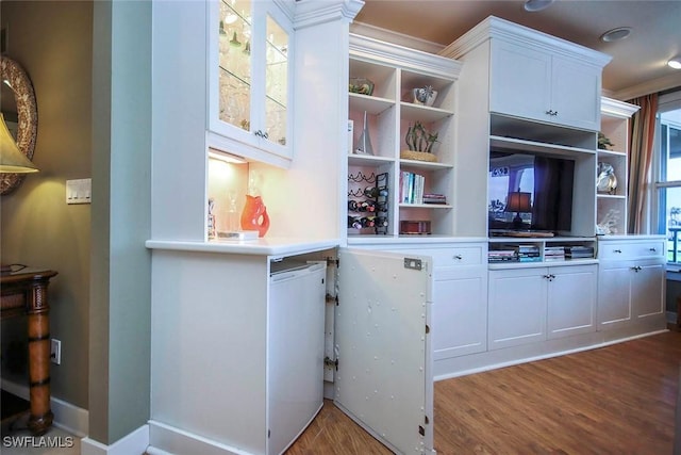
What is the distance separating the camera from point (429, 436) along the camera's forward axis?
4.30ft

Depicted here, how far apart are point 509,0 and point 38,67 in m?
2.95

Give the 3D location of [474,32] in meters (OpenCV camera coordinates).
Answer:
(0.98, -1.43, 2.32)

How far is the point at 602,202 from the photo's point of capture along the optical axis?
10.9ft

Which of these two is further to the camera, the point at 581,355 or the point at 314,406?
the point at 581,355

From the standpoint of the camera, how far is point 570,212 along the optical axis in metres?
2.85

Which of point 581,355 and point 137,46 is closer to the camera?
point 137,46

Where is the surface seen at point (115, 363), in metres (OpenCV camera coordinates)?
(-0.95, 0.57, 1.33)

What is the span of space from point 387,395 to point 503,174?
1942 mm

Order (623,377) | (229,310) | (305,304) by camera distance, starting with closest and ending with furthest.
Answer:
(229,310) < (305,304) < (623,377)

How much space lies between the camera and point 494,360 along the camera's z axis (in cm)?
231

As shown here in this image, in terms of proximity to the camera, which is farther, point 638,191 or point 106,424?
point 638,191

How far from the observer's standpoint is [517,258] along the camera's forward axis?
2418 millimetres

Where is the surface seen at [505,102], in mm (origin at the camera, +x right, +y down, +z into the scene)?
(1212, -912, 2312)

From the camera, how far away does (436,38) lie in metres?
2.71

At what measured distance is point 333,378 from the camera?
1.84m

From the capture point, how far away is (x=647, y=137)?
11.4 ft

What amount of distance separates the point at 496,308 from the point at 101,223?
7.93ft

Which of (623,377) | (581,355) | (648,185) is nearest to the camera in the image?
(623,377)

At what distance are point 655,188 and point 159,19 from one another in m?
4.83

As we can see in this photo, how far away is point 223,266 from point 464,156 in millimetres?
1976

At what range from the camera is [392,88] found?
91.4 inches

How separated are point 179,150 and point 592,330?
3.37m
